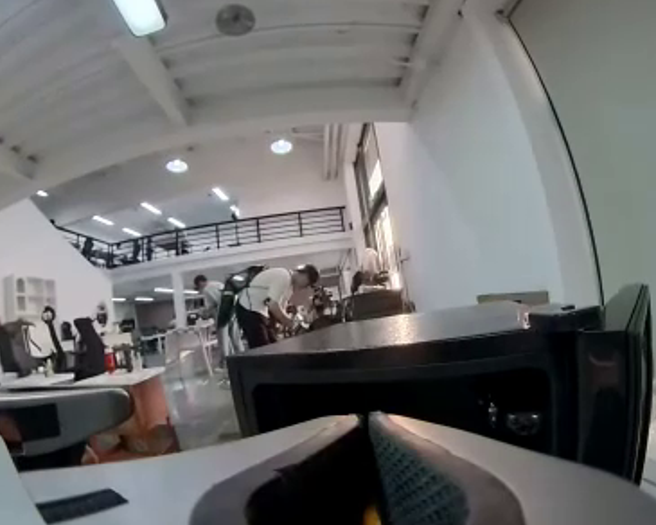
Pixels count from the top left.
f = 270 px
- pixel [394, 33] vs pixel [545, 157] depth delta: 77 centimeters
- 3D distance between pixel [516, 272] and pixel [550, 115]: 87 centimeters
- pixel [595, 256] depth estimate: 93 centimeters
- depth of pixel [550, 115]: 106 centimeters
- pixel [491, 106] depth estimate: 129 centimeters
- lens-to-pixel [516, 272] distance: 127 centimeters
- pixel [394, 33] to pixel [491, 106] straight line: 114 centimeters
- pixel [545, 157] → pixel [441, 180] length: 105 centimeters
